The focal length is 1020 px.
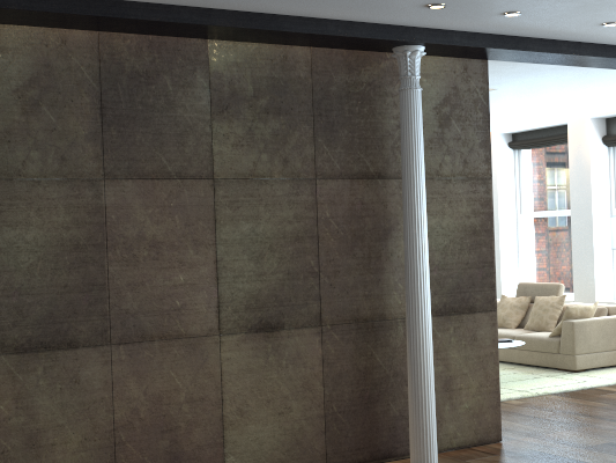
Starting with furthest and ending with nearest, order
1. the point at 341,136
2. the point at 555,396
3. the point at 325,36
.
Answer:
the point at 555,396 > the point at 341,136 > the point at 325,36

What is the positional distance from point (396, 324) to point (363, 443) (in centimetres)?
87

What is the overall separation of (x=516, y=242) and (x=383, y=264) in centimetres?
775

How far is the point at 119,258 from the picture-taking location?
632 cm

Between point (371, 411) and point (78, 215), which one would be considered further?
point (371, 411)

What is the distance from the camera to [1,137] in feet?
19.7

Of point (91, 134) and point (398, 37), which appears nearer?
point (91, 134)

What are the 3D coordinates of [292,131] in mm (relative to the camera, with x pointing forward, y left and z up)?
(6916, 99, 672)

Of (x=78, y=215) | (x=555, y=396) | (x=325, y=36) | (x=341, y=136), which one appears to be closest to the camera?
(x=78, y=215)

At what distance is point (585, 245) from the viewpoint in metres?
13.0

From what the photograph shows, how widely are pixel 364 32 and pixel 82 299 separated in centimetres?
247

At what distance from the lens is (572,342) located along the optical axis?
36.5 feet

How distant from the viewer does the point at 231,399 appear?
665 centimetres

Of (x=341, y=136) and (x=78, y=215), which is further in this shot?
(x=341, y=136)

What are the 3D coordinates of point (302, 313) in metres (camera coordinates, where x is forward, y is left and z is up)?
(6.92, 0.04, -0.55)

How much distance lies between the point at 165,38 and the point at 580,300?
26.8 feet

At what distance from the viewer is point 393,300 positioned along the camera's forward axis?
727 centimetres

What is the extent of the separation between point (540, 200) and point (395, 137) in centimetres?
740

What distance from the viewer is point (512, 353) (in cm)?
1203

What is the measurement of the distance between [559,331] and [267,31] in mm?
6324

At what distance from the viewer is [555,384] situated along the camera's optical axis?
10325mm

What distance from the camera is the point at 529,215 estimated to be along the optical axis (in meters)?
14.4

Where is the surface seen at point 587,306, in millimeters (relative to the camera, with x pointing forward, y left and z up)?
(11396, -3147, -838)
